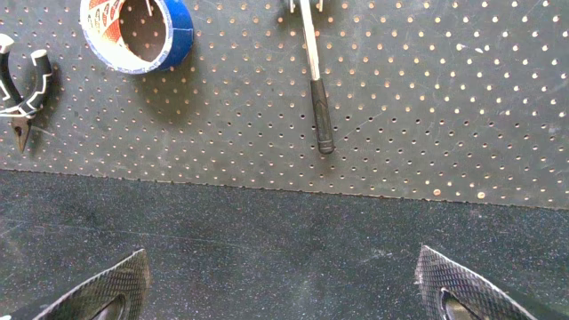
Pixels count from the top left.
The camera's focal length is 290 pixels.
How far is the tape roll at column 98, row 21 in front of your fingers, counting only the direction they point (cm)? 26.0
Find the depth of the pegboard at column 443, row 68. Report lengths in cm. 30.3
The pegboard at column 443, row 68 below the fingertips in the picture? no
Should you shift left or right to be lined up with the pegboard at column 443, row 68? right
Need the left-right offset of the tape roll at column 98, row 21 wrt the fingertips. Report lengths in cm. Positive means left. 21.6
